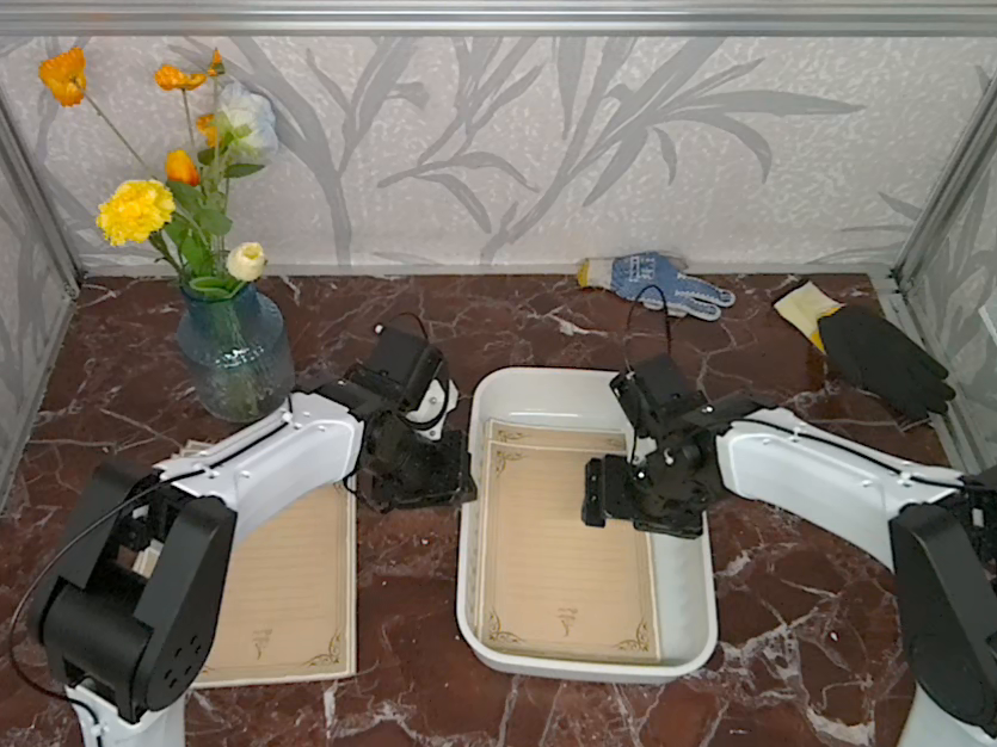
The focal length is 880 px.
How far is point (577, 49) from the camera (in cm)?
101.9
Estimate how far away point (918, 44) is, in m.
1.017
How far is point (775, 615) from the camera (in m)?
0.917
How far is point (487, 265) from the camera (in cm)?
126.9
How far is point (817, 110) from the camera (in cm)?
108.2
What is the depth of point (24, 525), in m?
0.988
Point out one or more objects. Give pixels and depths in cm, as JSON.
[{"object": "glass vase with flowers", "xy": [239, 357], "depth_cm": 99.8}, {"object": "blue dotted work glove", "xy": [641, 277], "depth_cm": 120.3}]
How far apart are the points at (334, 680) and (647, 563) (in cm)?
34.6
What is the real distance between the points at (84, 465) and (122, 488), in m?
0.581
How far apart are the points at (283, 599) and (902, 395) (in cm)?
78.5
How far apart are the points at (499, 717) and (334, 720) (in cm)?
15.9
